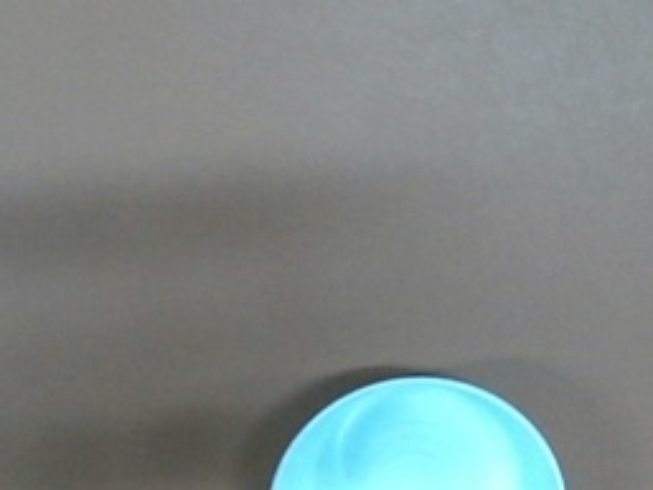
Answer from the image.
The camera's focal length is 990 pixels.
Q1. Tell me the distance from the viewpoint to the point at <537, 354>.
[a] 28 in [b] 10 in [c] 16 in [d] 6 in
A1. [c]

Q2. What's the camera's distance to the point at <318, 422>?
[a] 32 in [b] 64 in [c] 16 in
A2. [c]

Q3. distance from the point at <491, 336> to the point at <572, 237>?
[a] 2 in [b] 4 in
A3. [a]

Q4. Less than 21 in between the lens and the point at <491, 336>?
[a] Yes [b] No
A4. [a]

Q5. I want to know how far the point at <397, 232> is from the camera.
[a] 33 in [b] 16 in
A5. [b]

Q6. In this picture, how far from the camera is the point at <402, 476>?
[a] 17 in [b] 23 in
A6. [a]

